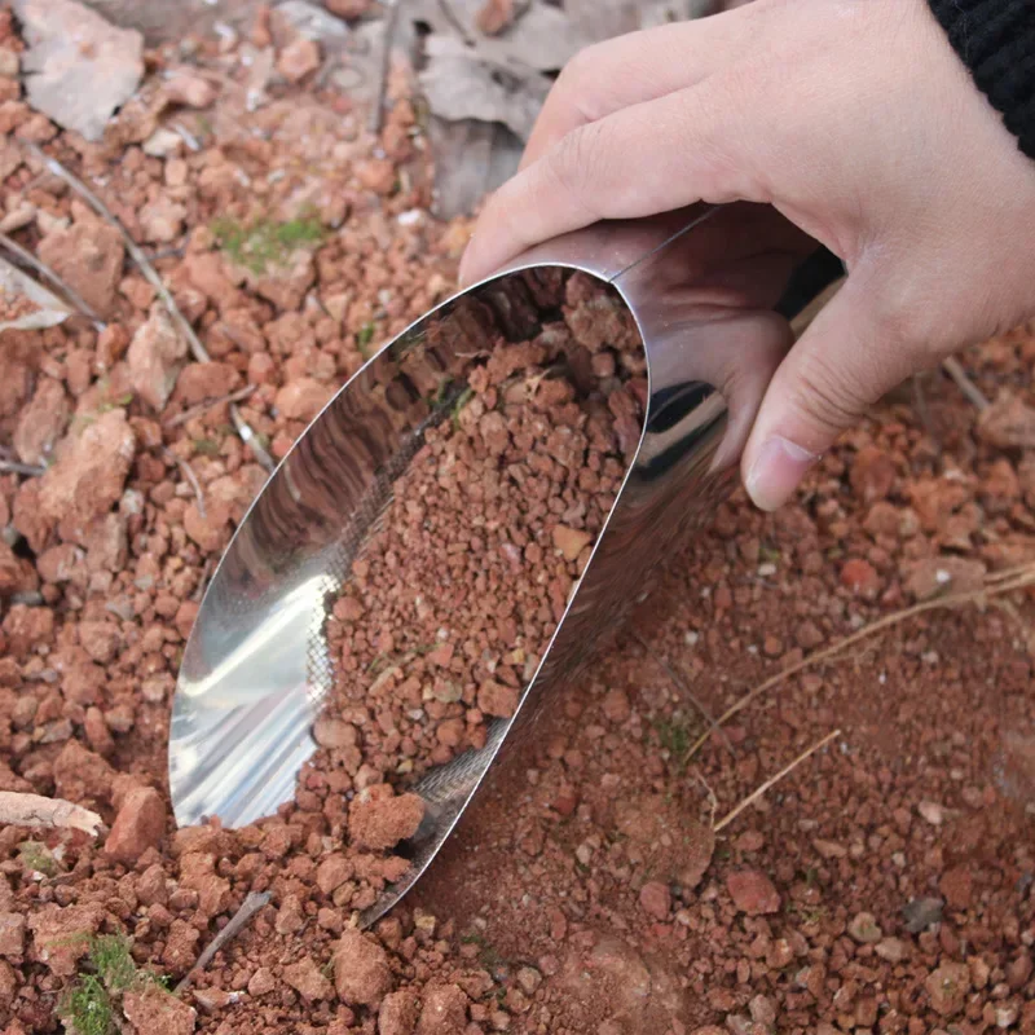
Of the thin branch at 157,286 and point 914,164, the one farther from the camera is the thin branch at 157,286.
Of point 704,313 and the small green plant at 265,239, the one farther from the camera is the small green plant at 265,239.
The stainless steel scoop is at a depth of 395 mm.
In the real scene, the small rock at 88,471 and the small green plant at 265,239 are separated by 87 mm, point to point.
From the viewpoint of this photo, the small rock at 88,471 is 398 mm away.
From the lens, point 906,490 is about 429 mm away.
